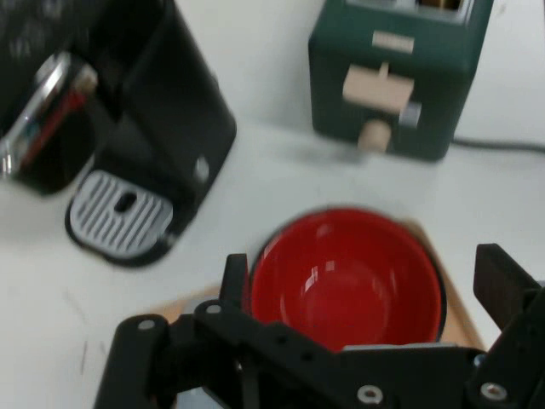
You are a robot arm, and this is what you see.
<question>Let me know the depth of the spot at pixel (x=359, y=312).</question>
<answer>17.7 inches</answer>
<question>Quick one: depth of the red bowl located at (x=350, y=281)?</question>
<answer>18.0 inches</answer>
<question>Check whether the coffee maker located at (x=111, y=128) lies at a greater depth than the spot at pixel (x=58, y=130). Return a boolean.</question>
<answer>true</answer>
